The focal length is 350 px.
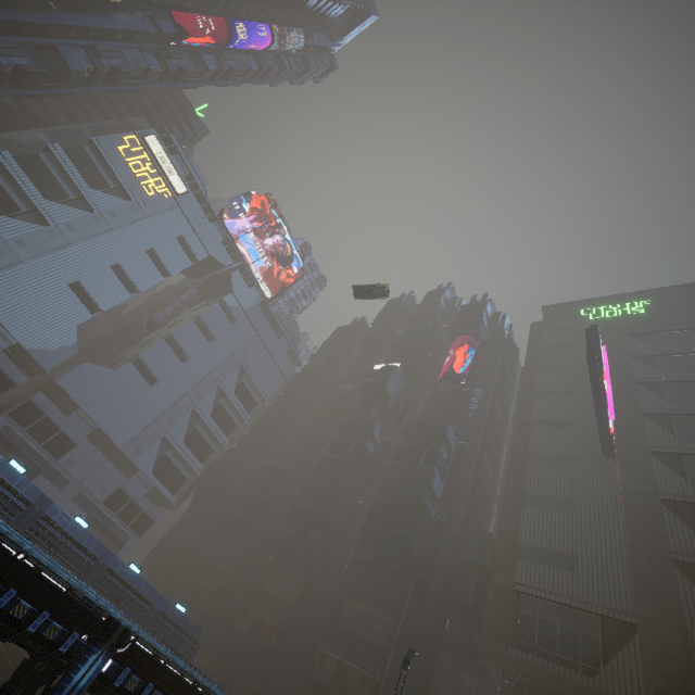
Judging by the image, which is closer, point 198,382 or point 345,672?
point 345,672

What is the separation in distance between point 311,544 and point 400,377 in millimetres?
32048

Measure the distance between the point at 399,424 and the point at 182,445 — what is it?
35.3 metres

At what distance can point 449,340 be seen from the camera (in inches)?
2977

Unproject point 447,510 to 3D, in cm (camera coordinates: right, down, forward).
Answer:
(1216, 1978, 4206)

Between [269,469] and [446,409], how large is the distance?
3074cm

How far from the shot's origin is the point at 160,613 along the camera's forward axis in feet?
88.8

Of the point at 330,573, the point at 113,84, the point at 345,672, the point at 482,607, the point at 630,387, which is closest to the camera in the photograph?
the point at 345,672

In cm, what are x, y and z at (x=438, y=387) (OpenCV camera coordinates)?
(1652, 722, 6331)

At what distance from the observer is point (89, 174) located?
49.4m

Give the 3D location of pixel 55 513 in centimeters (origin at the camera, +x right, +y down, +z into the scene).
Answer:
(-1922, 1092, 2291)

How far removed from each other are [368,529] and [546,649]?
18.6 meters

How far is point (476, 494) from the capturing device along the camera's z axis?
45969mm

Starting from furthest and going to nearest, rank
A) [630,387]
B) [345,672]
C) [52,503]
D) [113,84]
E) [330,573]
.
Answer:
[113,84] → [630,387] → [330,573] → [345,672] → [52,503]

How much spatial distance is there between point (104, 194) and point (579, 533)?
7236 centimetres

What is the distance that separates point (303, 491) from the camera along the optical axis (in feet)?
164

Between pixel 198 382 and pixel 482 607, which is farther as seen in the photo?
pixel 198 382

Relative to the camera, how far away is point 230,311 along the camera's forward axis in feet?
214

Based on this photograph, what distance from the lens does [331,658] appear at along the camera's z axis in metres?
32.9

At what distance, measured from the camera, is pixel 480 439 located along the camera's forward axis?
51844 millimetres

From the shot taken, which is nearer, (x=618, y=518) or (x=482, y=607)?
(x=618, y=518)

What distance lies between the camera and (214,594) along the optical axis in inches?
1757

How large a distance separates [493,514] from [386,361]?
3307 centimetres
